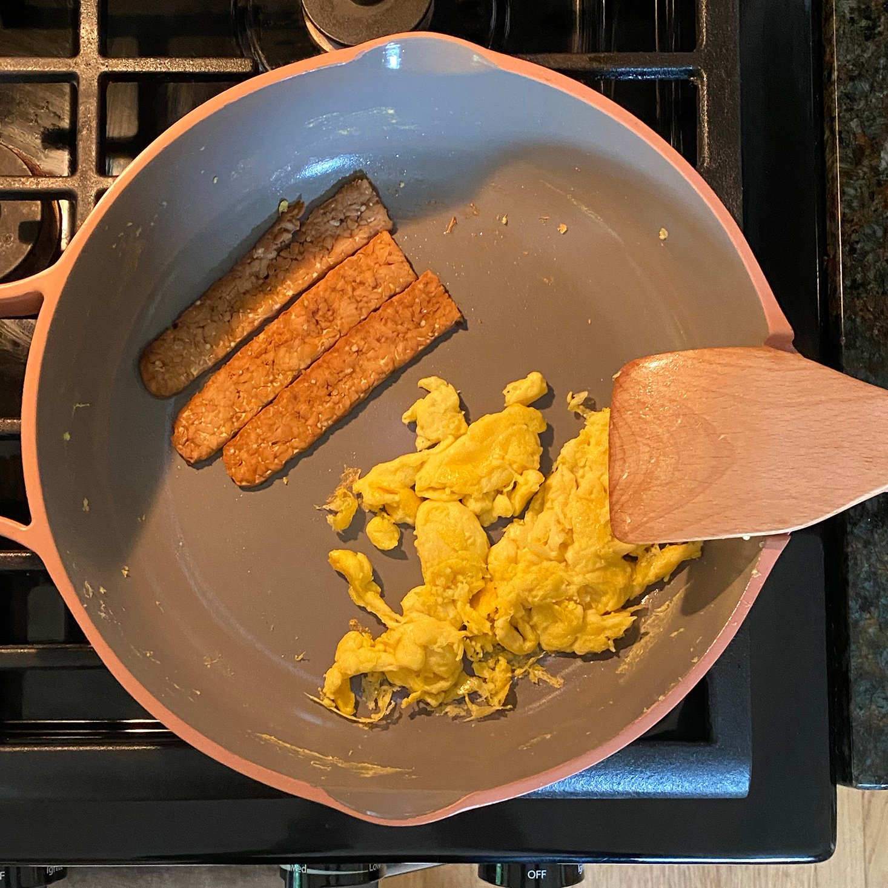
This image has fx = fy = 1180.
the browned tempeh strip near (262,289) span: 11.0 cm
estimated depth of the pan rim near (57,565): 38.4 cm
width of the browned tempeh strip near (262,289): 2.3 cm
